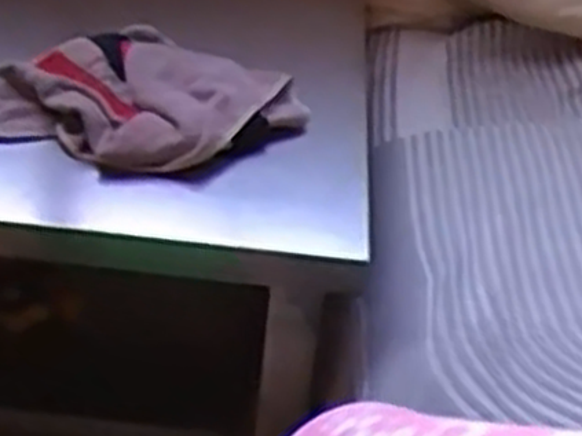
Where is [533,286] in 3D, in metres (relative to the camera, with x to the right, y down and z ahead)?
(0.213, 0.060, 0.969)

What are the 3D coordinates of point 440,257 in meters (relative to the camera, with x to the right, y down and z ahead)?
(0.137, 0.036, 1.001)

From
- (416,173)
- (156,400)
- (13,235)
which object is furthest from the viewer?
(156,400)

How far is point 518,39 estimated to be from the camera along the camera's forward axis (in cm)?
138.7

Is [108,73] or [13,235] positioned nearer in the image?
[13,235]

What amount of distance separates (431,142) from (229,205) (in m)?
0.271

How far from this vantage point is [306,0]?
1.552 meters

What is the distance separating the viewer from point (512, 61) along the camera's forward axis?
4.437 feet

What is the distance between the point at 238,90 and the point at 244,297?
0.341 metres

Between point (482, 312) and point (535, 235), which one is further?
point (535, 235)

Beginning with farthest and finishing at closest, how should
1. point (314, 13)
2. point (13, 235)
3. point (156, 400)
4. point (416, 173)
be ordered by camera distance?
point (314, 13)
point (156, 400)
point (416, 173)
point (13, 235)

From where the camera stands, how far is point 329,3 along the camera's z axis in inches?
61.87

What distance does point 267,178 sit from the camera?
1.054 metres

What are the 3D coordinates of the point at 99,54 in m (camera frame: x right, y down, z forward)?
(-0.207, -0.178, 1.163)

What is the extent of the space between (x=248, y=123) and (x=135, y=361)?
446mm

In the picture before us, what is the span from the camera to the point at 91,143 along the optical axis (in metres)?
1.034

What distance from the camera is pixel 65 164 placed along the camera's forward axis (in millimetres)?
1040

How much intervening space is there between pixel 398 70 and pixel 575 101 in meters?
0.218

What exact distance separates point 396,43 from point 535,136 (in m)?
0.283

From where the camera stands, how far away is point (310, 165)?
109.9cm

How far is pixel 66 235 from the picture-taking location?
901 millimetres

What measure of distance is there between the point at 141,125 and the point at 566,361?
1.464ft
